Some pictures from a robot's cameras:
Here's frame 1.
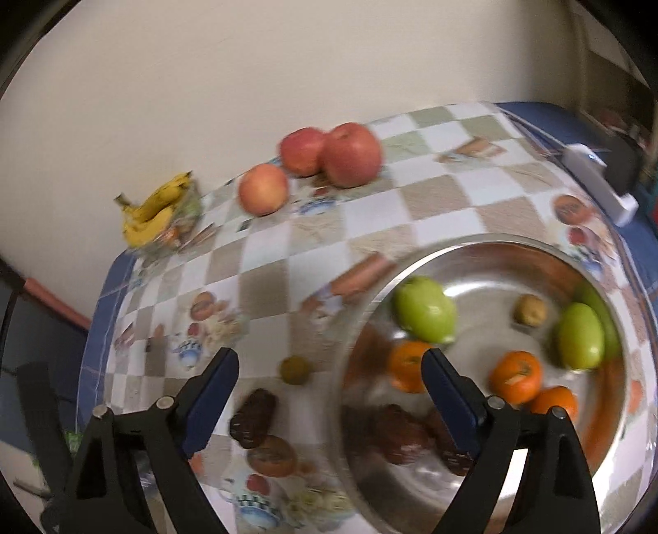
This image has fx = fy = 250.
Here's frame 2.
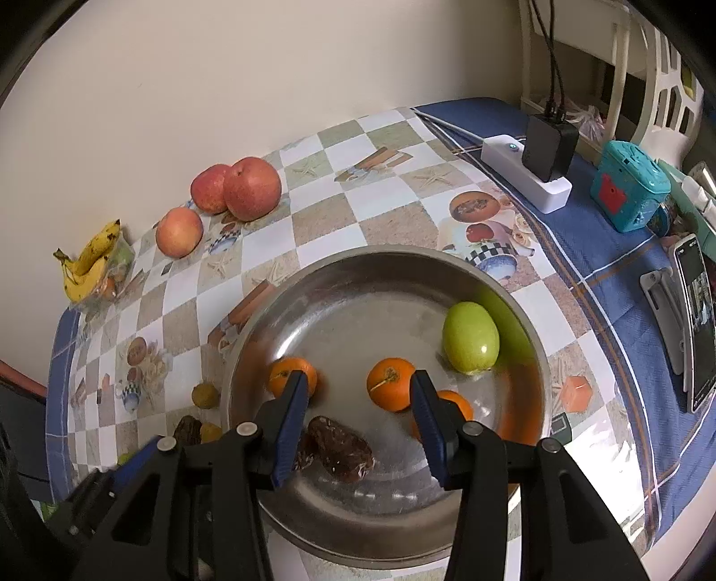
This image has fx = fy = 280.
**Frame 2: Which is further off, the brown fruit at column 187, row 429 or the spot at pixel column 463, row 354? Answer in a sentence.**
In terms of distance to the camera, between the brown fruit at column 187, row 429 and the spot at pixel column 463, row 354 the larger belongs to the brown fruit at column 187, row 429.

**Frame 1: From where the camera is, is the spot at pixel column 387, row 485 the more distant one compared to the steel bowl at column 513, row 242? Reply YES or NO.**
NO.

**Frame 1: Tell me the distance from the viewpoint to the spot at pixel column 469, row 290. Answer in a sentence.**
The z-distance from the camera to the spot at pixel column 469, row 290 is 179 millimeters.

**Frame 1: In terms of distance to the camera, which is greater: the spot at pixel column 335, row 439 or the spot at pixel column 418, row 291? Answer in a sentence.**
Comparing the spot at pixel column 418, row 291 and the spot at pixel column 335, row 439, the more distant object is the spot at pixel column 418, row 291.

